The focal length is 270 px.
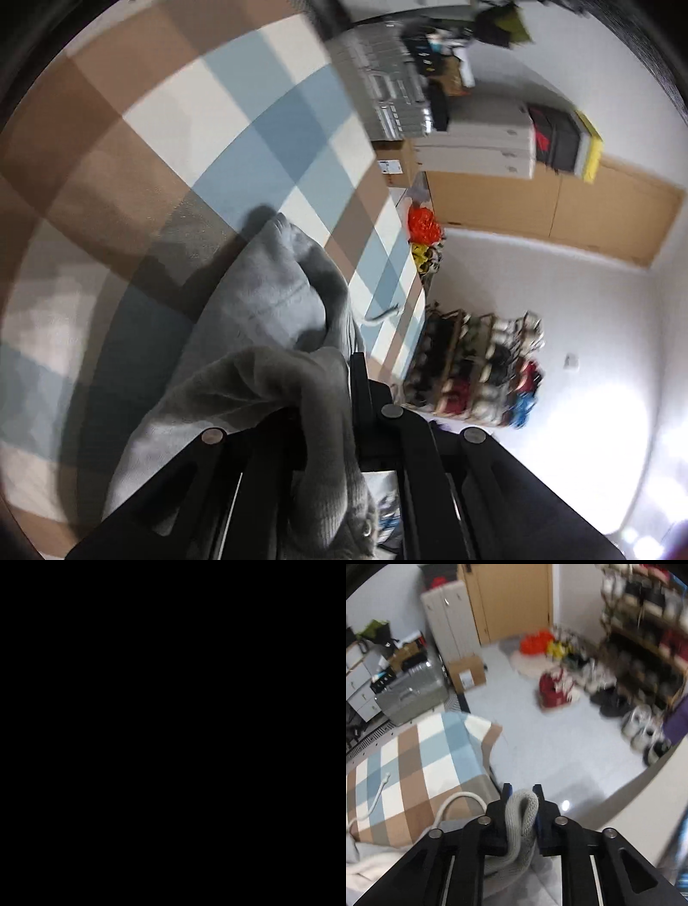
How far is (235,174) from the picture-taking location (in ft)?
0.437

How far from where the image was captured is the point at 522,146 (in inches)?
34.26

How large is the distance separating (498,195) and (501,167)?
74.1 centimetres

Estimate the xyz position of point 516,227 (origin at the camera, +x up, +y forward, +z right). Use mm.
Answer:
(563, 1798, 1406)

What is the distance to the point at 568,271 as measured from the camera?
1.663 meters

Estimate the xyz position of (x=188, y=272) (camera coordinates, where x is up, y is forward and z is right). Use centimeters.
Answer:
(1.3, 12.3, -8.0)

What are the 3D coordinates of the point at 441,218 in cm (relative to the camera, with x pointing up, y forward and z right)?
(67.6, 211.6, 84.0)

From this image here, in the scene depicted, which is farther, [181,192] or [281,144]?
[281,144]

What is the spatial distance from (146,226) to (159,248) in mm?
13

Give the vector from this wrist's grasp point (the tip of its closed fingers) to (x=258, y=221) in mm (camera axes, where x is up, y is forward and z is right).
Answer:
(82, 27, -53)

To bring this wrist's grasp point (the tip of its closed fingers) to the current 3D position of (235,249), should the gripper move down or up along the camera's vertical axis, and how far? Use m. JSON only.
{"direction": "up", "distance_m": 0.062}

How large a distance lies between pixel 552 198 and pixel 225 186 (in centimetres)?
209.0

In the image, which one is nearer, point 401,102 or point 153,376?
point 153,376

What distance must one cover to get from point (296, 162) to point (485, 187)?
6.338ft

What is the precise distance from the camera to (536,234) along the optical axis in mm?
1735

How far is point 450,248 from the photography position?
7.010ft

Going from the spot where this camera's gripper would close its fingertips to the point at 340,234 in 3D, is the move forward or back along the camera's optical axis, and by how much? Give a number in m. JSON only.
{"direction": "forward", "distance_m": 0.114}

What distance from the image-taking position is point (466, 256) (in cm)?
205.7

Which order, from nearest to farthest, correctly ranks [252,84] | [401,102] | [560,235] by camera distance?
[252,84], [401,102], [560,235]

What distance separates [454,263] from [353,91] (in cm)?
162.1

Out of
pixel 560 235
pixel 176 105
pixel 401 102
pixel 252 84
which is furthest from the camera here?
pixel 560 235

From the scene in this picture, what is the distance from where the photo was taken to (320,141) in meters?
0.188

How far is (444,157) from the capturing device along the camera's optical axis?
1.120 metres

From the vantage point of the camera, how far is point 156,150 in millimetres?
88

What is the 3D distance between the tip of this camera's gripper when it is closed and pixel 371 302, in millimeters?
206

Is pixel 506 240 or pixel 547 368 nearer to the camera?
pixel 547 368

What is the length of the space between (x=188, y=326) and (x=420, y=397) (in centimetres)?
157.7
